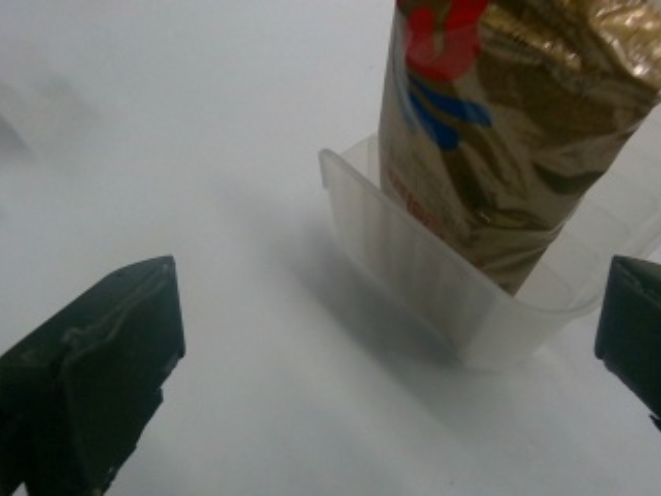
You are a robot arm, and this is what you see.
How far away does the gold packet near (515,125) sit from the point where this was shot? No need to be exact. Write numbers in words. twelve centimetres
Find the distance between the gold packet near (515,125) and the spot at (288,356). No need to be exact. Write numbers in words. seventeen centimetres
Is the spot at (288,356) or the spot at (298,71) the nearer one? the spot at (288,356)
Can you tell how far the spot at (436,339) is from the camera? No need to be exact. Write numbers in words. twenty-four centimetres
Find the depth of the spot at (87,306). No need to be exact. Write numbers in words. seven centimetres
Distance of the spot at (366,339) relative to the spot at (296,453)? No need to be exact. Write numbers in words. seven centimetres
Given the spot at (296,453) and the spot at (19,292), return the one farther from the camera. the spot at (19,292)
